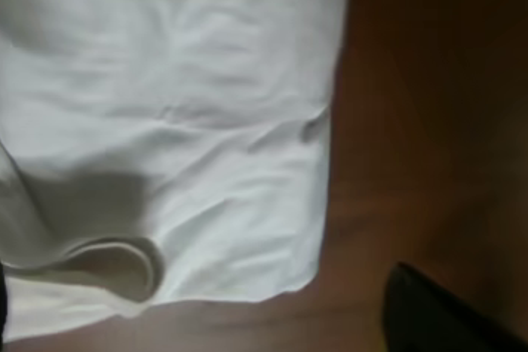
Prompt: Give the horizontal offset in the image from the fingertips to the shirt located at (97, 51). Reply in plain English.
Response: Should be 3.1 centimeters left.

Prompt: How much reach is still needed along the approach axis to get level with the shirt? Reply in plain English.
Response: That'd be 7.4 centimeters.

